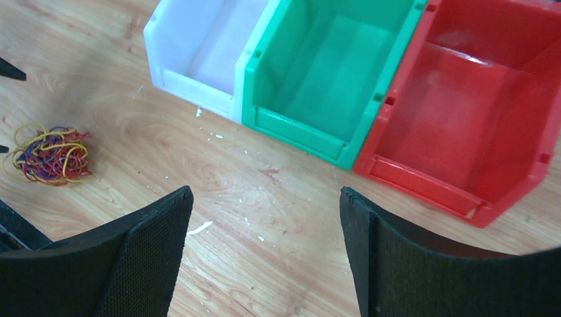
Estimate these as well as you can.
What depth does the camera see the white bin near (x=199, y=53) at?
35.7 centimeters

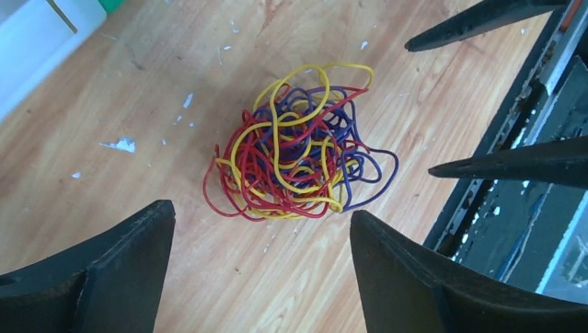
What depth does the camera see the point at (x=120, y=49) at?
19.8 centimeters

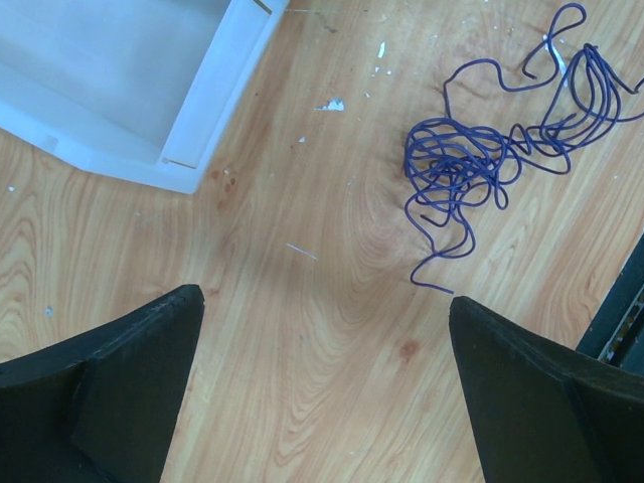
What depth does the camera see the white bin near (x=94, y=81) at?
25.5 centimeters

